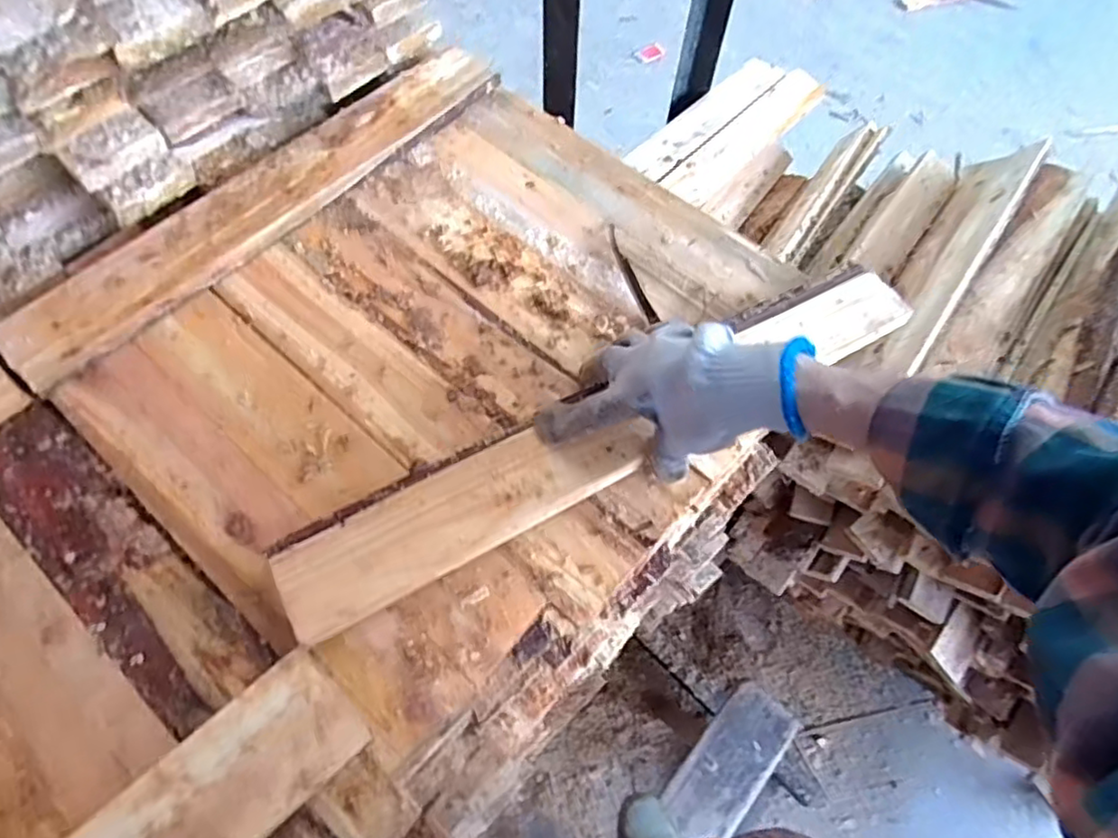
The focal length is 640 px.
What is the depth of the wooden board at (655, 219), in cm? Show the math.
Opposite edges: (460, 118), (756, 304)
True size ≈ 32.3 cm
Apparent size = √((756 - 460)² + (304 - 118)²) = 350 px
Distance from the camera = focal length · true size / apparent size = 640 · 32.3 / 350 = 59.1 cm
